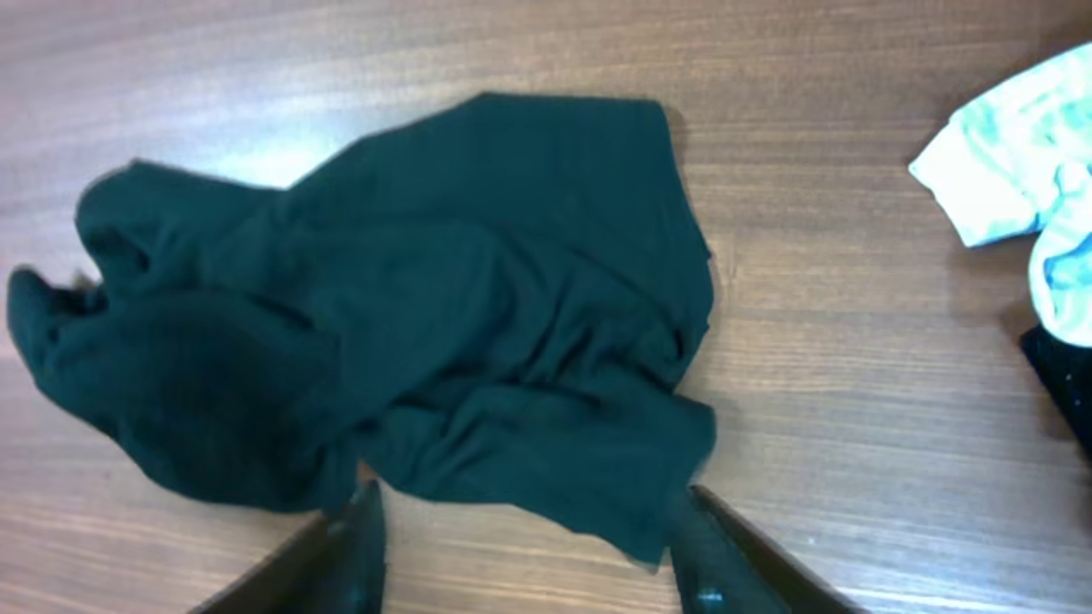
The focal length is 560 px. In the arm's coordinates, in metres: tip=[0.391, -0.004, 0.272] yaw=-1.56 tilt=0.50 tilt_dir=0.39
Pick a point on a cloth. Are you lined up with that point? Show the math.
Cloth: pixel (427, 314)
Where the gripper would land: (624, 371)
Offset right in the image: about -0.143 m
Offset up in the image: about 0.038 m
Image right, in the arm's axes = (cos(yaw), sin(yaw)) = (cos(-1.56), sin(-1.56)) = (0.011, -1.000)
Image up, in the arm's axes = (-sin(yaw), cos(yaw)) = (1.000, 0.011)
Move = offset right * image right + offset up * image up = -0.143 * (0.011, -1.000) + 0.038 * (1.000, 0.011) = (0.036, 0.143) m
Target = tip + move = (0.391, -0.004) + (0.036, 0.143) = (0.427, 0.139) m
Distance to move = sqrt(0.036^2 + 0.143^2) = 0.147 m
Lined up (within 0.02 m)? 0.147 >= 0.02, so no
